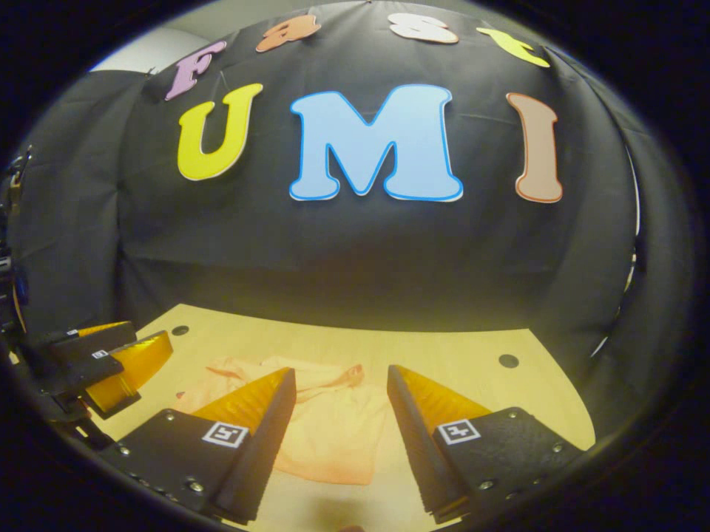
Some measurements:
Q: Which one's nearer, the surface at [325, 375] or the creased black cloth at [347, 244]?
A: The surface at [325, 375] is the nearer one.
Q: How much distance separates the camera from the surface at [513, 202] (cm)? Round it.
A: It's 40 centimetres away.
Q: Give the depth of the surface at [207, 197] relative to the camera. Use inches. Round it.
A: Looks like 19 inches.
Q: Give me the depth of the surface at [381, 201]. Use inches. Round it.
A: It's roughly 18 inches from the lens.
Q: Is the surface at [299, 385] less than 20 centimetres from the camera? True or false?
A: False
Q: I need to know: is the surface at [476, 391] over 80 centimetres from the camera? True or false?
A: False
